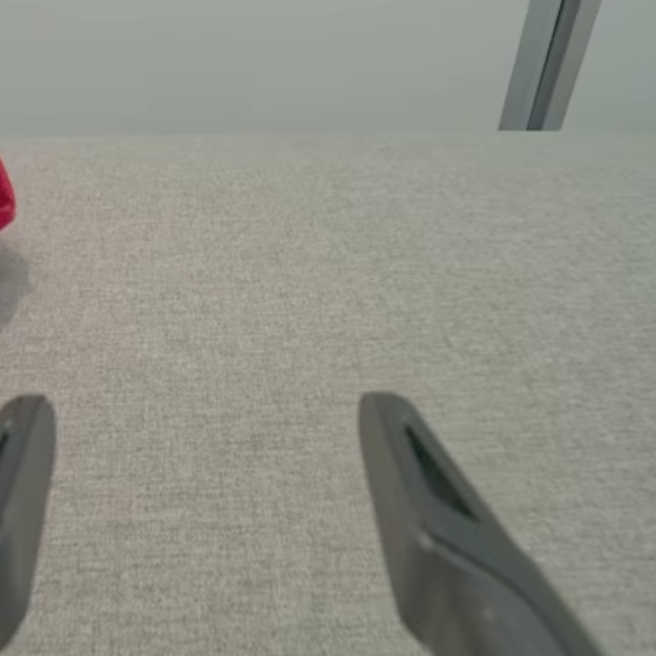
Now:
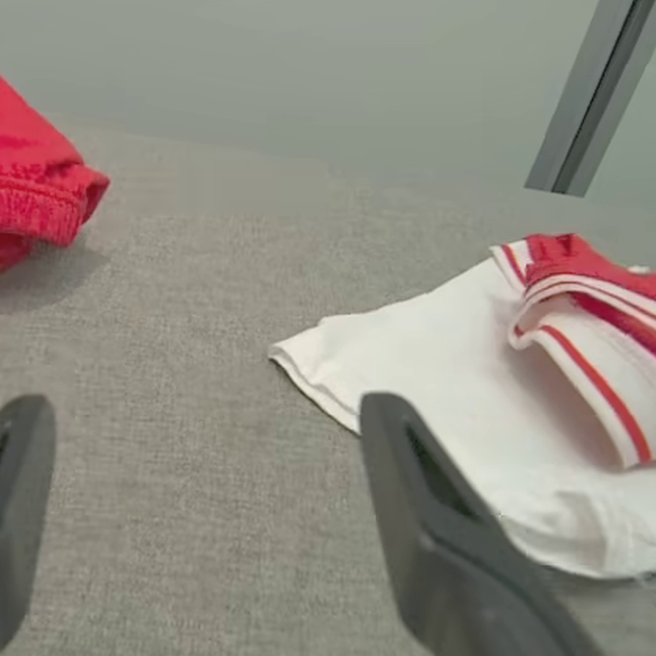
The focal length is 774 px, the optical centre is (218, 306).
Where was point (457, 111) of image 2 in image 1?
[422, 60]
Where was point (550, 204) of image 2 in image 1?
[529, 143]
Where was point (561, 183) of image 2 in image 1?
[535, 121]
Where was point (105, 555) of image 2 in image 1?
[107, 608]
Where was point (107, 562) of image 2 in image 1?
[109, 616]
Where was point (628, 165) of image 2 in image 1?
[604, 88]
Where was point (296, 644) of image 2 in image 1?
out of view
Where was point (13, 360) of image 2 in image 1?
out of view
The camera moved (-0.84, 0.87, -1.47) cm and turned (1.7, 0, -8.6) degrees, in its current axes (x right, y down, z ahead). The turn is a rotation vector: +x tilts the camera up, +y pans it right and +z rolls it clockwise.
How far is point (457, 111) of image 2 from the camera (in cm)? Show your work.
Match in image 1: (422, 60)
Lens distortion: small
Corrected for the turn = (422, 60) rotated by (-1.7, 0, 8.6) degrees = (453, 118)
Disparity in y = 118 - 111 = 7 px, too small to triangulate
Depth ≈ 67.8 cm
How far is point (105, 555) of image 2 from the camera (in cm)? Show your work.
Match in image 1: (107, 608)
Lens distortion: small
Corrected for the turn = (107, 608) rotated by (-1.7, 0, 8.6) degrees = (60, 614)
Disparity in y = 614 - 555 = 59 px
Pixels from centre = 614 - 306 = 308 px
Depth = (focal length * move down - pixels from centre * move ahead) / disparity = (774 * 0.87 - 308 * (-1.47)) / 59 = (673.38 - (-452.76)) / 59 = 1126.14 / 59 = 19.1 cm
